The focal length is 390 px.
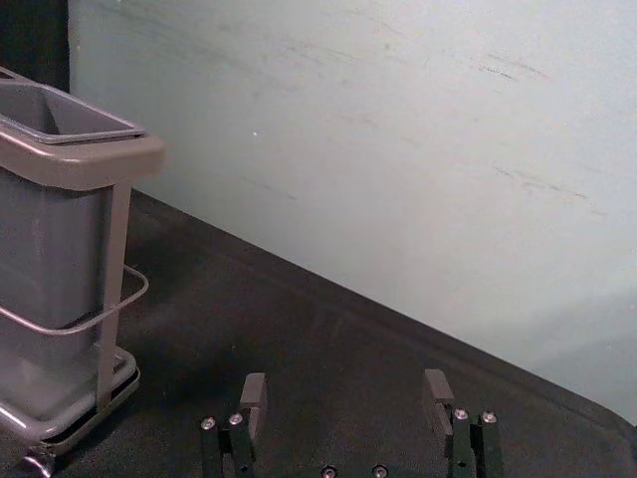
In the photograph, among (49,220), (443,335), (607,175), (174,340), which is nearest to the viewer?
(49,220)

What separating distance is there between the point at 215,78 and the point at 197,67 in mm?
40

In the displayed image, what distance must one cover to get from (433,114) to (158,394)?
22.05 inches

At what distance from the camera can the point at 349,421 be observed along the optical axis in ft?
0.923

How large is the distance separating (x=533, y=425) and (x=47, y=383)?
1.178 feet

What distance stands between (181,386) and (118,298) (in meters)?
0.104

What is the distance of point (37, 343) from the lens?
18.6 cm

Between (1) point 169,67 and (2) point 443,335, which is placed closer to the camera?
(2) point 443,335

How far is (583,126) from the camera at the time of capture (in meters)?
0.572

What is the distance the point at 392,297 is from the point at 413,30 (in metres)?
0.461

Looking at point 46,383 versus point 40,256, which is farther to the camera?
point 46,383

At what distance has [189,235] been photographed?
42.6cm

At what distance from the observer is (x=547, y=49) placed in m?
0.552

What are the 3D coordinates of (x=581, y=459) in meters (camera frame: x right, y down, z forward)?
(0.212, 0.177, 0.313)

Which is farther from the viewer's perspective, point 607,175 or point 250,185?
point 250,185

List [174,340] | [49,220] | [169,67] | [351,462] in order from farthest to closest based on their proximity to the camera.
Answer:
[169,67], [174,340], [351,462], [49,220]

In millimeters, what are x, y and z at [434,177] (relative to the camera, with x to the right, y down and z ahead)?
(196, -105, 660)

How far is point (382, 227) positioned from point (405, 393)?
426 mm

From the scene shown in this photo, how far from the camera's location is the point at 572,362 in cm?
69.6

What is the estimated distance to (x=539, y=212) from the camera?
0.630 m

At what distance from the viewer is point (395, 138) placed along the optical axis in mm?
657

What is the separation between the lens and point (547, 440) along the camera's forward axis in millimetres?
320

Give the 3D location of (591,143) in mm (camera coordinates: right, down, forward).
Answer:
(407, -143, 576)
